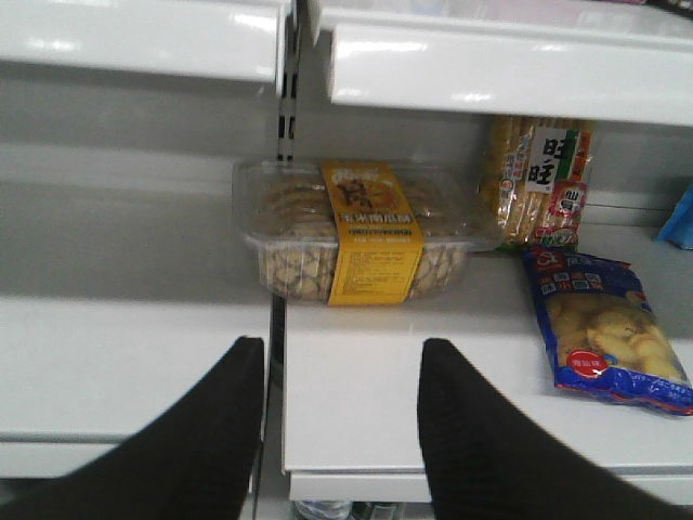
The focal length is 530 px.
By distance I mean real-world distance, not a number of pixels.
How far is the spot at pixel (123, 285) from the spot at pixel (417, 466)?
31 cm
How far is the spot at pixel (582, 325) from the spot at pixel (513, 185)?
18 cm
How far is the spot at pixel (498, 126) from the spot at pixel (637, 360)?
27 cm
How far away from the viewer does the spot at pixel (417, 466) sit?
38 cm
